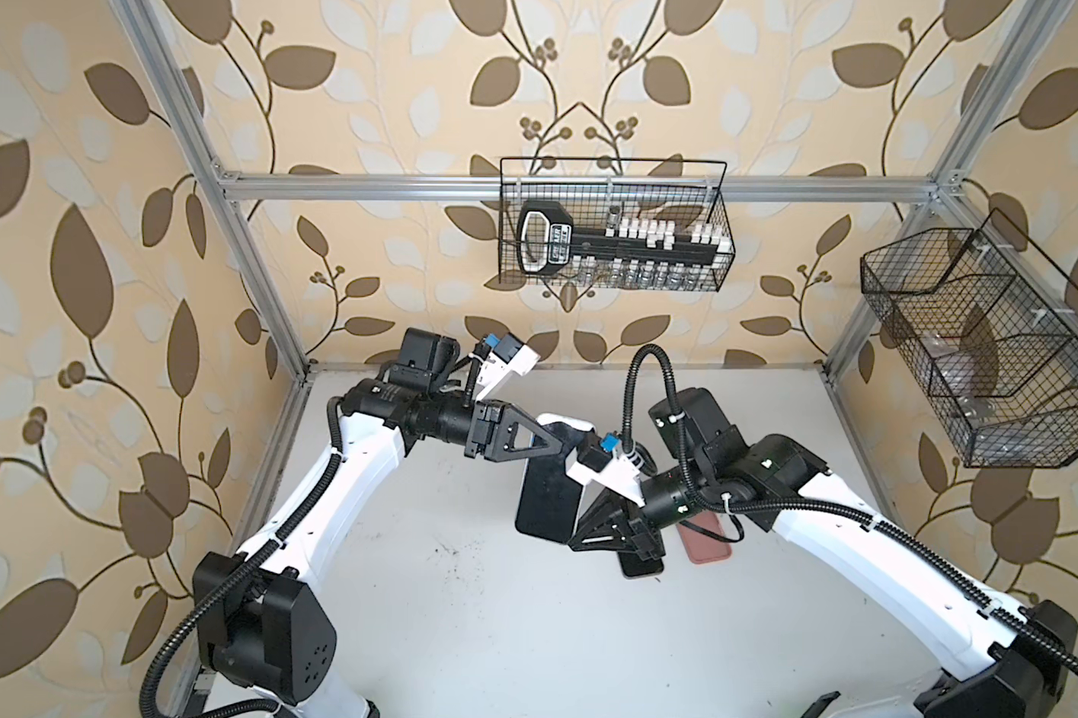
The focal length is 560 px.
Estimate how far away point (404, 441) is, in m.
0.57
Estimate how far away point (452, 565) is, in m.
0.94
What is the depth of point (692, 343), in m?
1.21
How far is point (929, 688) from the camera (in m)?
0.50
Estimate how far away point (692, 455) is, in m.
0.58
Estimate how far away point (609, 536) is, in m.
0.67
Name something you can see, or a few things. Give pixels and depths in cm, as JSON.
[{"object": "side wire basket", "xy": [949, 302], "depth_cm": 87.9}]
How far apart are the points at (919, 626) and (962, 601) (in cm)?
3.7
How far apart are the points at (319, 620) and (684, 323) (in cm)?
94.1
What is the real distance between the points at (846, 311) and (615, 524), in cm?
84.1
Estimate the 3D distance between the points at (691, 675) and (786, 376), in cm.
66.0
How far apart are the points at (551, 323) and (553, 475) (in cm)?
56.3
